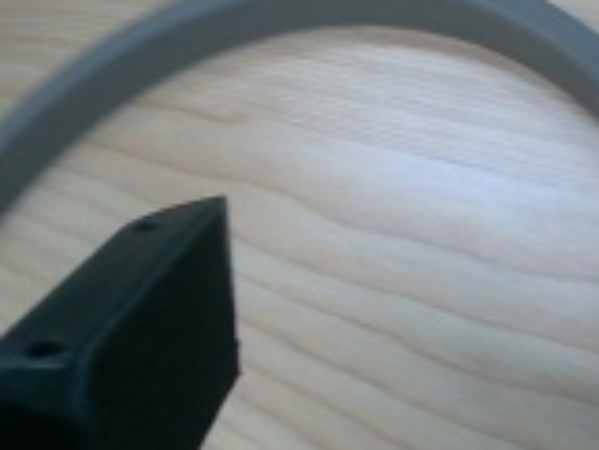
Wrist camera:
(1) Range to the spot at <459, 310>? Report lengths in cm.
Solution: 15.4
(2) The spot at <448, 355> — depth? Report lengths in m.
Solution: 0.151
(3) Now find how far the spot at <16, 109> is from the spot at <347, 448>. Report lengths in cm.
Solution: 13.9
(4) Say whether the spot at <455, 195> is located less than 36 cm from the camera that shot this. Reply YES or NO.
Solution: YES
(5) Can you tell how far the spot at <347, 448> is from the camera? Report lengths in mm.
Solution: 154
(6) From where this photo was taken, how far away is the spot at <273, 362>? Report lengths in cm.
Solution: 17.0
